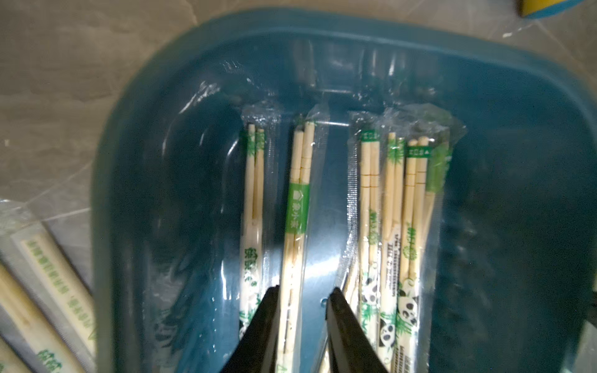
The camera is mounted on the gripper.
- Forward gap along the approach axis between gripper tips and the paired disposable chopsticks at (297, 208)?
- About 3.5 cm, forward only.
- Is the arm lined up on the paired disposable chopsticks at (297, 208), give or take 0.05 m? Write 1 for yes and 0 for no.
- 1
